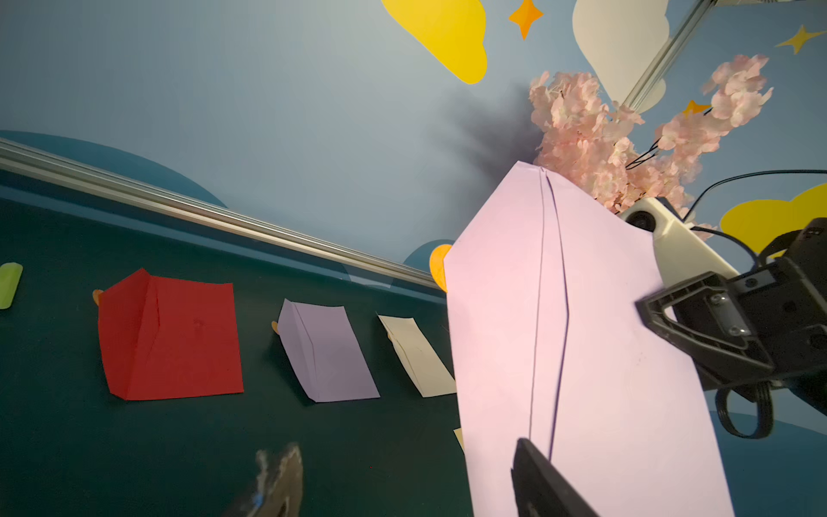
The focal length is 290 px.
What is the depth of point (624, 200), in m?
0.590
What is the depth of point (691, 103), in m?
0.700
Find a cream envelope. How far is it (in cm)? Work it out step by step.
Location: (418, 356)
Edge pixels: (391, 316), (442, 395)
Apparent size = sqrt((442 - 391)^2 + (395 - 316)^2) = 94 px
Actual size: about 19.0 cm
Distance = focal length * actual size / apparent size = 290 * 19.0 / 94 = 58.6 cm
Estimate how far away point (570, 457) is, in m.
0.152
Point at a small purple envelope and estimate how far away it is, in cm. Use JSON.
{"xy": [326, 354], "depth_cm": 46.9}
